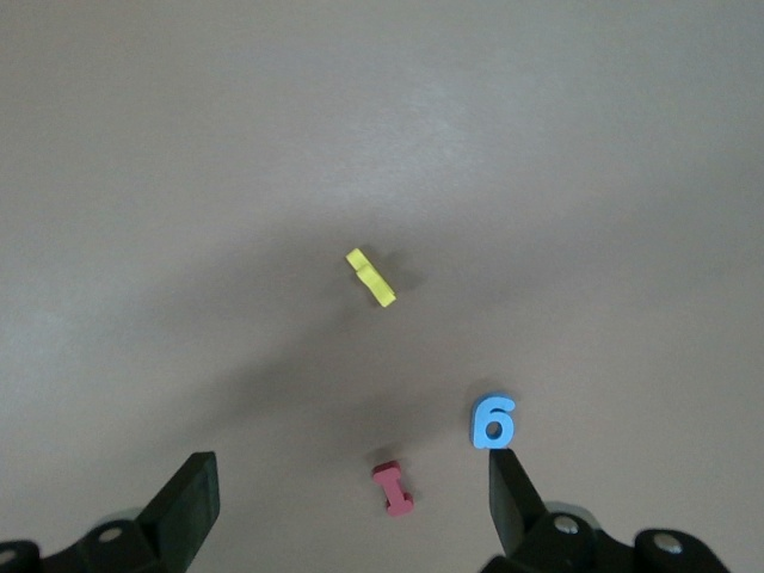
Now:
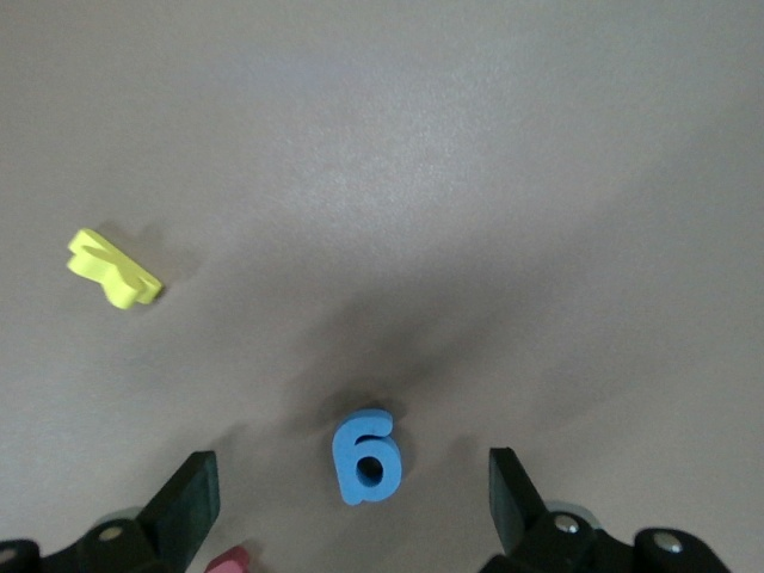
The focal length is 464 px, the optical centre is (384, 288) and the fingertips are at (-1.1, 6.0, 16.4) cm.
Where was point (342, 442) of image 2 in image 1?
[482, 410]
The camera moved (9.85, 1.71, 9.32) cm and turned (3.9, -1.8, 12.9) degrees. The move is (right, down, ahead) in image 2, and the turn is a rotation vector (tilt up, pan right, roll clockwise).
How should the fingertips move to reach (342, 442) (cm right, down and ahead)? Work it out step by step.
In image 1: (482, 410)
Lens distortion: small
With the camera's turn undone = (482, 410) rotated by (-3.9, 1.8, -12.9) degrees = (528, 418)
Shift in x = 528 − 342 = 186 px
Pixels from centre = 528 − 384 = 144 px
Depth = (focal length × move right − pixels from centre × move ahead) ÷ shift = (464 × 9.85 − 144 × 9.32) ÷ 186 = (4570.4 − 1342.08) ÷ 186 = 3228.32 ÷ 186 = 17.4 cm
Right of the camera = (x − centre x) × depth ÷ focal length = (342 − 384) × 17.4 ÷ 464 = -1.6 cm
Down from the camera = (y − centre y) × depth ÷ focal length = (442 − 288) × 17.4 ÷ 464 = 5.8 cm
Offset = (right, down, depth) − fingertips = (-1.6, 5.8, 17.4) − (-1.1, 6.0, 16.4) = (-0.5, -0.2, 1.0) cm
Between the fingers? maybe
